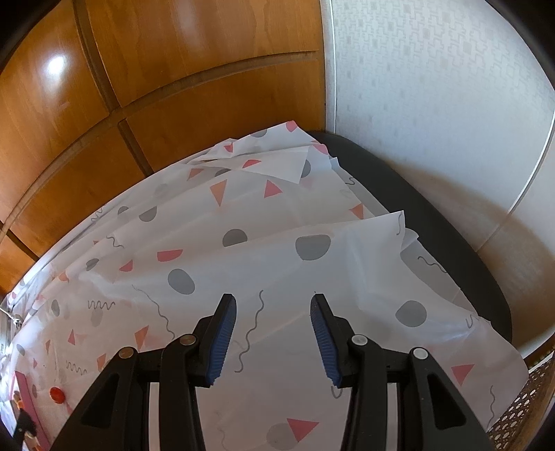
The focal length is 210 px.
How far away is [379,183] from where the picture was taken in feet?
0.970

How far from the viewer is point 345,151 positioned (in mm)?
350

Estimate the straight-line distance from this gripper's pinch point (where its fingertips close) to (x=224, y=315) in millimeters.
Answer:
46

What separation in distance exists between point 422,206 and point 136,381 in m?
0.363

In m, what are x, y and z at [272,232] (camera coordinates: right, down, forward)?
(-0.001, -0.012, 0.261)

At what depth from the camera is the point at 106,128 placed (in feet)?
0.755

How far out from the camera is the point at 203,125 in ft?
1.058

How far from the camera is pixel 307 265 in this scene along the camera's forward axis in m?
0.189

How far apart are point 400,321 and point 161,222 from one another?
1.000 ft

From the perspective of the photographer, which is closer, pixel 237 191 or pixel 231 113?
pixel 237 191

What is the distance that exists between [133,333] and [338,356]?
248mm

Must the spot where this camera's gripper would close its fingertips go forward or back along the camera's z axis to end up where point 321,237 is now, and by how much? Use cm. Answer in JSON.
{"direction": "forward", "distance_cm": 5.3}

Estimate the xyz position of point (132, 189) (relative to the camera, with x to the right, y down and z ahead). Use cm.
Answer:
(-26.0, -9.9, 32.6)

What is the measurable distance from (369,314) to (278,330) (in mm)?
90

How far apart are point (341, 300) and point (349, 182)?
0.185m

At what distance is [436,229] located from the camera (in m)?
0.237

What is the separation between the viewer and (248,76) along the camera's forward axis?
0.938ft

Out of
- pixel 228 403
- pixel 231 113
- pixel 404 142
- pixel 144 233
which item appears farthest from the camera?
pixel 231 113

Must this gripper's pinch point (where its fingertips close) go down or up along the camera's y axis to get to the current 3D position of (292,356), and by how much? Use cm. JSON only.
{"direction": "down", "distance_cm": 6.9}

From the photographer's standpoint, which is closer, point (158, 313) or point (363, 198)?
point (158, 313)

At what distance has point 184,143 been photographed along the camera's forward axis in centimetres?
32.9

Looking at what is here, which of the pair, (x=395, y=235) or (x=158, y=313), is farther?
(x=158, y=313)

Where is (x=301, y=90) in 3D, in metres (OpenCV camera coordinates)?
(0.057, -0.305, 0.347)

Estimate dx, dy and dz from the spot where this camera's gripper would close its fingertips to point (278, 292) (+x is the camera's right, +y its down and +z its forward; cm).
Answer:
(0.4, 1.1, 7.0)

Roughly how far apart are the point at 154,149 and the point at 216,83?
15.5cm

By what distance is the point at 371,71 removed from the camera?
24.7cm

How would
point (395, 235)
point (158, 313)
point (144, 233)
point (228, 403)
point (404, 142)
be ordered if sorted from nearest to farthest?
point (228, 403) → point (395, 235) → point (158, 313) → point (144, 233) → point (404, 142)
